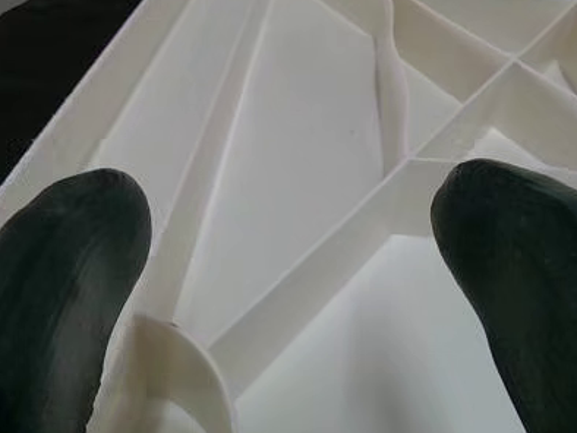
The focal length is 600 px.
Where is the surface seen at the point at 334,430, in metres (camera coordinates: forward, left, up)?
(0.136, -0.010, -0.047)

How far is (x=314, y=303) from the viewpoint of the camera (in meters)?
0.16

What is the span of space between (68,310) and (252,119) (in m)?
0.17

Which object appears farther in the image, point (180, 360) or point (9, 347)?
point (180, 360)

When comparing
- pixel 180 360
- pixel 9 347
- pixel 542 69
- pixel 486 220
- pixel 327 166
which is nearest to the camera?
pixel 9 347

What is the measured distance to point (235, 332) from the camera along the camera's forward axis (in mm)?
134

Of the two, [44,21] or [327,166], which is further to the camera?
[44,21]

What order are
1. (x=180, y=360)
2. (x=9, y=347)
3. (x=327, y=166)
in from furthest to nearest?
(x=327, y=166) → (x=180, y=360) → (x=9, y=347)

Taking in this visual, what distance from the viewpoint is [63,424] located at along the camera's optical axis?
0.225ft

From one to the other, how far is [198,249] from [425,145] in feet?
0.25

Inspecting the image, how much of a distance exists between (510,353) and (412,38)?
0.22 meters

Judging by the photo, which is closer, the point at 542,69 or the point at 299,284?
the point at 299,284

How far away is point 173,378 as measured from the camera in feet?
0.44

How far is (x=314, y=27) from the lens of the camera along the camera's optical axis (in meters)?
0.31

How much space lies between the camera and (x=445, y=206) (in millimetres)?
103

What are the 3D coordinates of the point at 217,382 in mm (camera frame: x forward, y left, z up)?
(127, 15, -34)

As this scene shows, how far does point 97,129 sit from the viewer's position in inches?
7.98

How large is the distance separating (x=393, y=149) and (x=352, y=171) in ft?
0.06

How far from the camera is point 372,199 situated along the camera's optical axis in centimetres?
16.3

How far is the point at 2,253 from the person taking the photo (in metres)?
0.07

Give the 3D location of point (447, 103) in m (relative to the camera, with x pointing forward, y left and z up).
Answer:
(0.259, -0.068, 0.049)

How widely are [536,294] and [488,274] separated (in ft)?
0.04

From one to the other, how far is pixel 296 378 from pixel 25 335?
0.307 ft
